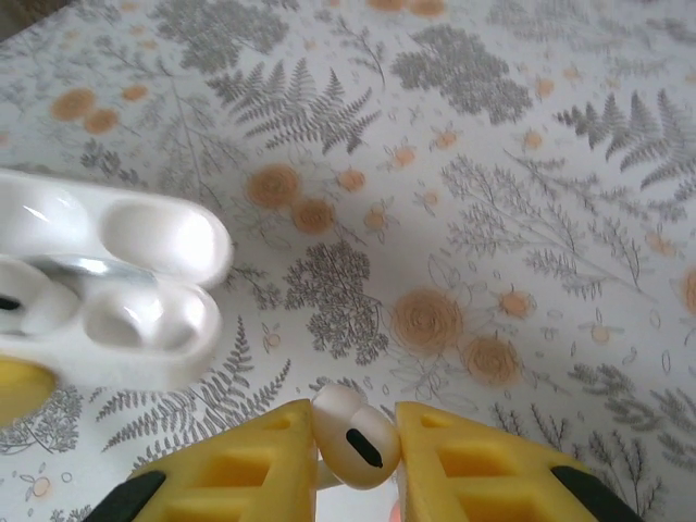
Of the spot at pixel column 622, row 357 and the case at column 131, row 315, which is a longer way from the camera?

The spot at pixel column 622, row 357

